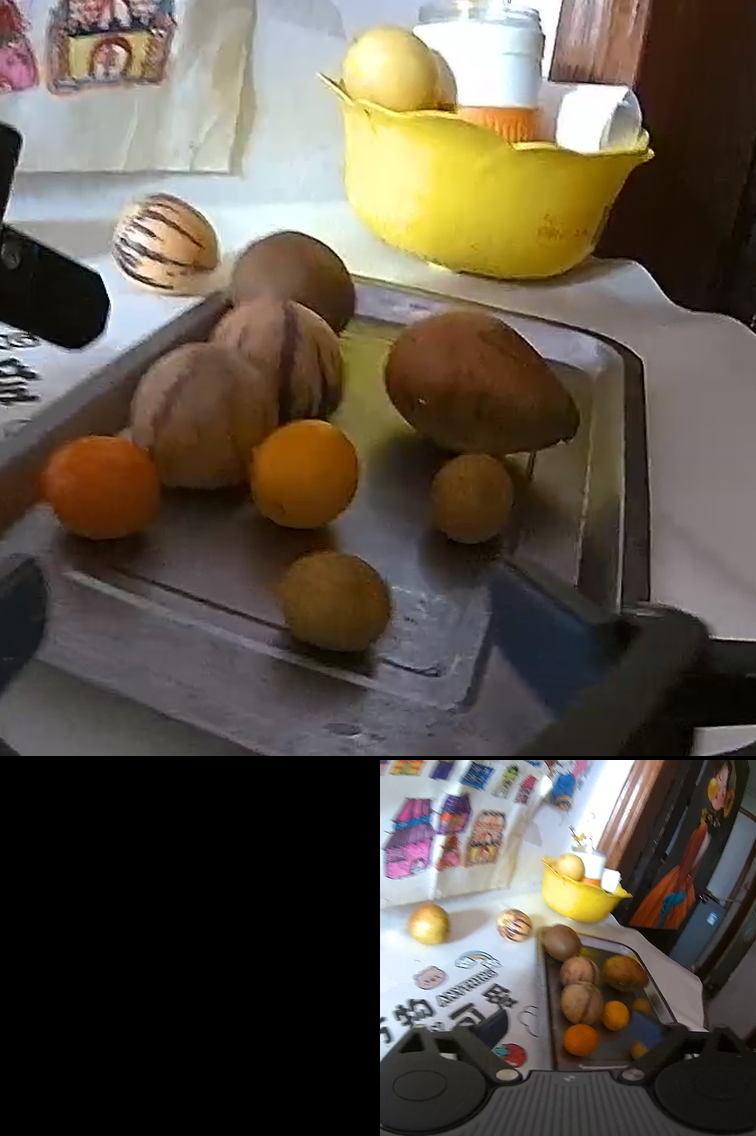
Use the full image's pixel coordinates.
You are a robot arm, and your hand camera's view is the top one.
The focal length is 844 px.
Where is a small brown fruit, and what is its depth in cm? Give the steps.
Position in the image: (336, 600)
Opposite edges: (276, 588), (392, 617)
Span in the image = sqrt((392 - 276)^2 + (617 - 588)^2) = 120 px
Physical span: about 3.1 cm
Distance from the camera = focal length * physical span / span in the image = 844 * 3.1 / 120 = 21.8 cm
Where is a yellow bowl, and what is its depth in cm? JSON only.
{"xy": [485, 199], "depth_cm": 44.9}
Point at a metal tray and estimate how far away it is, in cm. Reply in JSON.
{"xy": [628, 446], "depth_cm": 29.9}
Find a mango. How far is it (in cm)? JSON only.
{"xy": [479, 384], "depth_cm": 28.7}
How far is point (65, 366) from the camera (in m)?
0.343
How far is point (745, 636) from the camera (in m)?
0.223
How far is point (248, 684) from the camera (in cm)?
19.5
